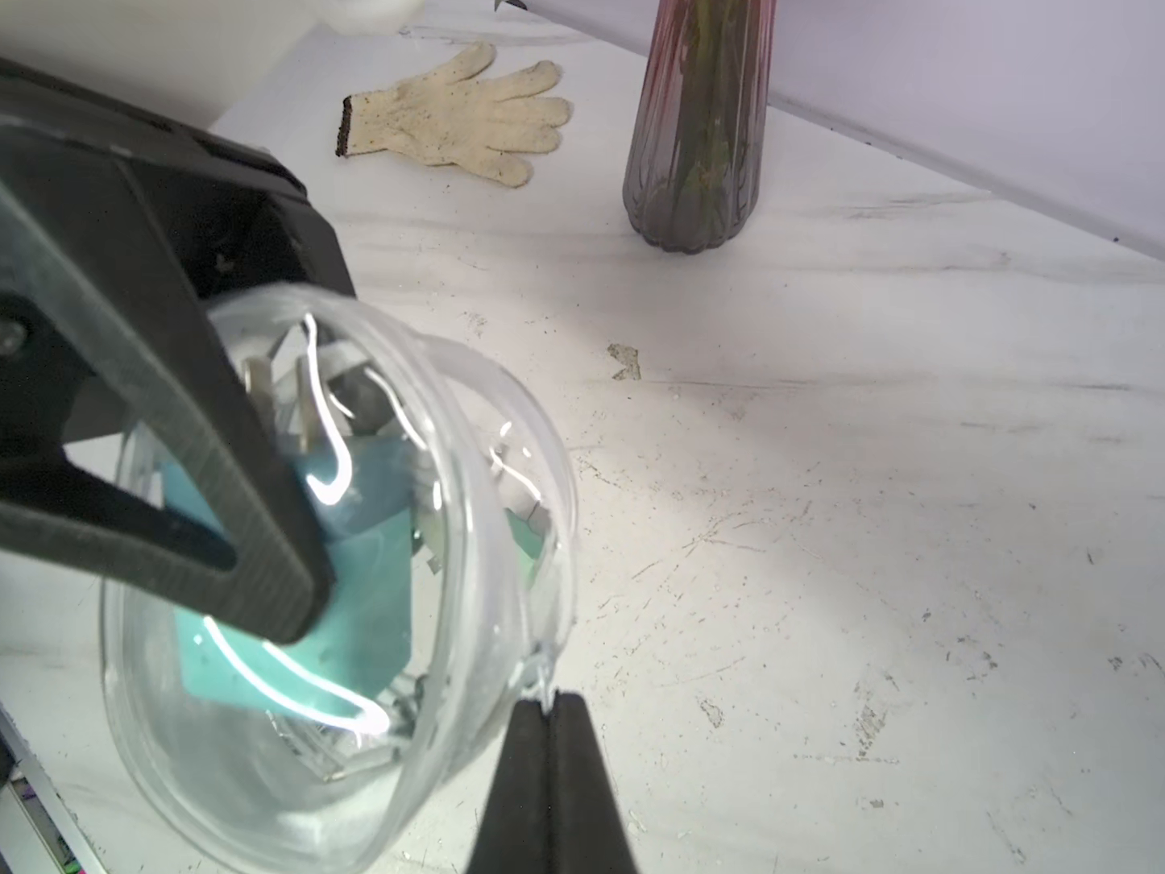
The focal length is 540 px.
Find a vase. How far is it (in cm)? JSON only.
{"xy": [695, 152], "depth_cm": 36.7}
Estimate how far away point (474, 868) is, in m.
0.06
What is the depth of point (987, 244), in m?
0.41
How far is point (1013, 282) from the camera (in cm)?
39.5
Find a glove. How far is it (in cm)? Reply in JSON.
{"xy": [449, 118], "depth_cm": 51.8}
